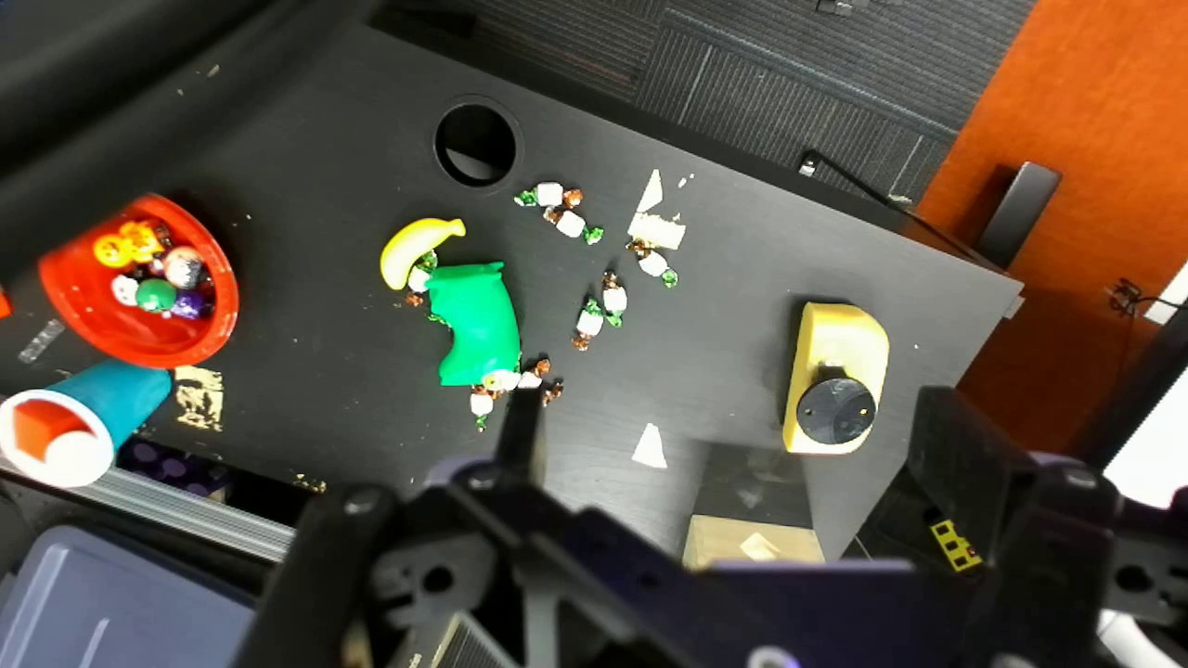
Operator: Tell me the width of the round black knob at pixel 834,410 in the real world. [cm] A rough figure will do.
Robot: Approximately 7 cm.
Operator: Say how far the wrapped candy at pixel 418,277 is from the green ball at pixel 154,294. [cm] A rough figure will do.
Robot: Approximately 23 cm.
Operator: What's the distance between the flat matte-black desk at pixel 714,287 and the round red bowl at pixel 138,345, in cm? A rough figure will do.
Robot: Approximately 56 cm.
